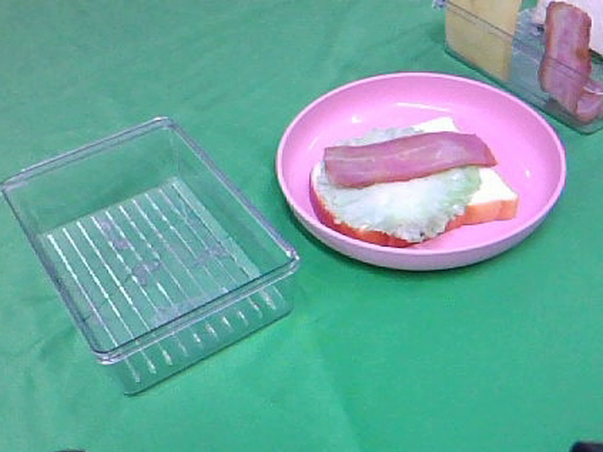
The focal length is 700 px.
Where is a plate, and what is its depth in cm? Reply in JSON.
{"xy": [406, 99], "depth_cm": 58.6}
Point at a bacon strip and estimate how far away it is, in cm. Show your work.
Position in the image: (406, 157)
Opposite edges: (325, 169), (486, 146)
Size in pixels = sqrt((486 - 325)^2 + (169 - 146)^2) = 163 px
True size ≈ 12.3 cm
Distance from the camera = focal length * true size / size in pixels = 700 * 12.3 / 163 = 52.8 cm
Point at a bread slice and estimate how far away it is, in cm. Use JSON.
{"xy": [495, 200], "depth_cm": 49.7}
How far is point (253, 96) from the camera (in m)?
0.633
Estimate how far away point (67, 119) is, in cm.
61.9
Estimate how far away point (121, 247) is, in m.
0.511
